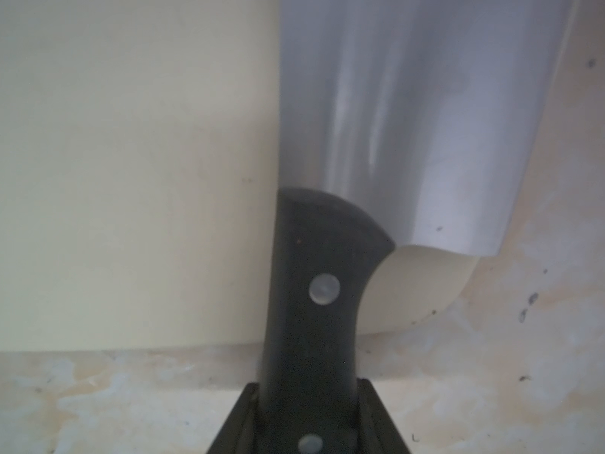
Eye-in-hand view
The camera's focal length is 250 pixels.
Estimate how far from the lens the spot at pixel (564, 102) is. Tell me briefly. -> About 7.1 centimeters from the camera.
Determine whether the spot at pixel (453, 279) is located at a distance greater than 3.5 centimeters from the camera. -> yep
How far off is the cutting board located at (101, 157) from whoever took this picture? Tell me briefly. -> It's 6.5 centimeters away.
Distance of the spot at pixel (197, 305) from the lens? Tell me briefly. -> About 8.0 centimeters.
